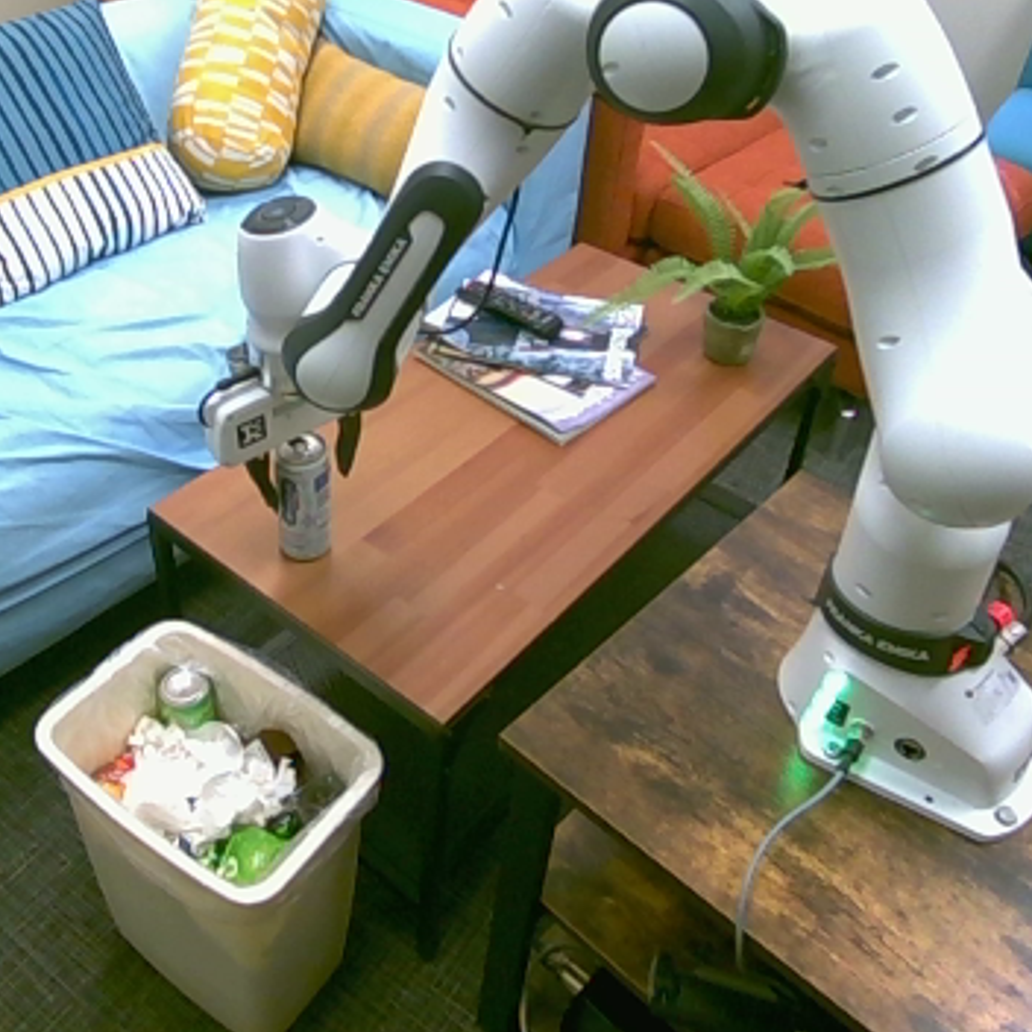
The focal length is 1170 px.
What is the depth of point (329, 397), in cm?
97.3
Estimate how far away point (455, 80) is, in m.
0.857
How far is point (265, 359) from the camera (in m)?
1.089
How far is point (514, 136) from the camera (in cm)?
85.6
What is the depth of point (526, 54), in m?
0.810
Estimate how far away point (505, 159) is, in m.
0.865
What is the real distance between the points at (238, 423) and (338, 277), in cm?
19.4
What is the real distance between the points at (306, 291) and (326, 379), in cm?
11.2
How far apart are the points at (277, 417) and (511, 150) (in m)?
0.399
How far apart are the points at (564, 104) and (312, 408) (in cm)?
44.3
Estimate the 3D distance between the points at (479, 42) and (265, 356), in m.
0.380
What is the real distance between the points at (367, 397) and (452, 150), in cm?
22.2
